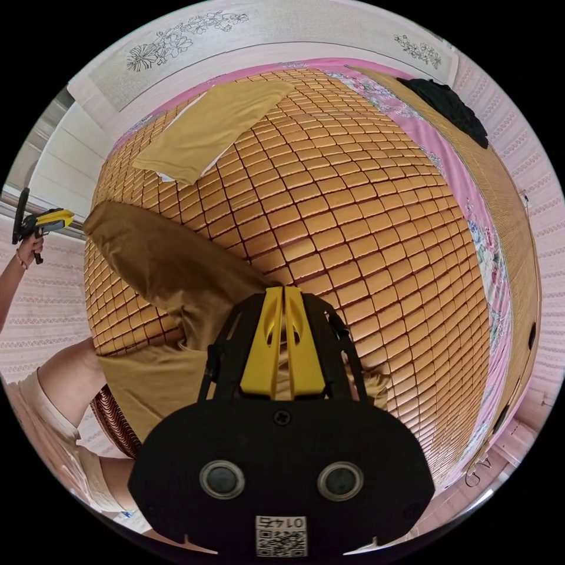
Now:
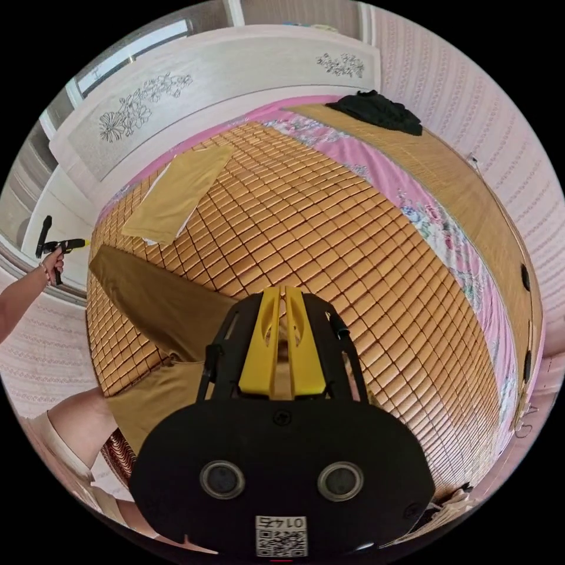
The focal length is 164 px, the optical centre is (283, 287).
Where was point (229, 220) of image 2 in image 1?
[278, 167]
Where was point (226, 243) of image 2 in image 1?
[271, 196]
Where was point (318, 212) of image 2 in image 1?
[392, 192]
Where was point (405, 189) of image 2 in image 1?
[473, 201]
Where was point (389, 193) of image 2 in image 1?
[460, 199]
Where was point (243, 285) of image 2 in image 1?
[287, 260]
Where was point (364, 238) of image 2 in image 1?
[432, 241]
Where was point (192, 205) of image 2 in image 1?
[228, 138]
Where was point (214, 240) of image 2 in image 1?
[254, 188]
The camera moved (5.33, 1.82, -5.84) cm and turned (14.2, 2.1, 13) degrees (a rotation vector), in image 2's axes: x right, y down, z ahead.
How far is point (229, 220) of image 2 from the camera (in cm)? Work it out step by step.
Same point in image 1: (278, 167)
Lens distortion: too large to triangulate
Depth ≈ 27.3 cm
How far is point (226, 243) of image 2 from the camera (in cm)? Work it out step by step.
Same point in image 1: (271, 196)
Lens distortion: too large to triangulate
Depth ≈ 25.9 cm
